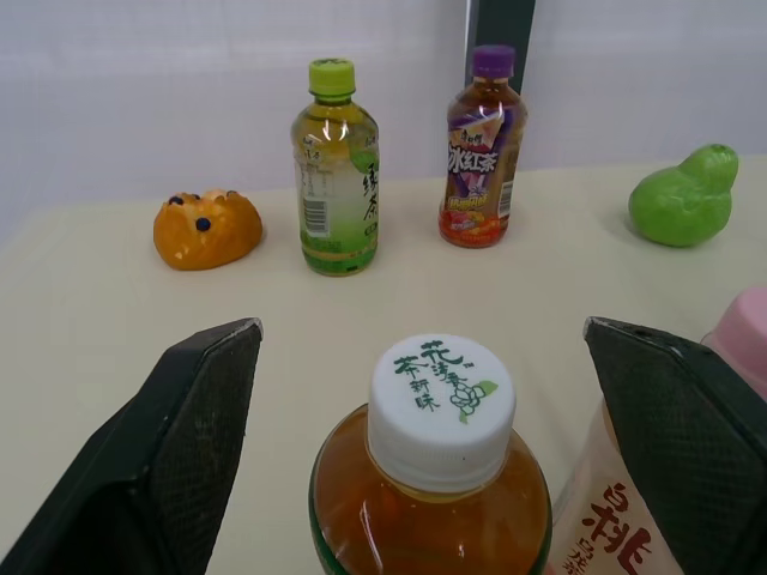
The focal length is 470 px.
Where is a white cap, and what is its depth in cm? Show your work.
Pixel: (442, 415)
Endpoints: (430, 491), (450, 335)
Span in pixels = sqrt((450 - 430)**2 + (491 - 335)**2) = 157 px
Real span ~ 3.1 cm
Distance = focal length * real span / span in pixels = 470 * 3.1 / 157 = 9.3 cm
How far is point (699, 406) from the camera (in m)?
0.07
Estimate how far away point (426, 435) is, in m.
0.08
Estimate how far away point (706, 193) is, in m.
0.38
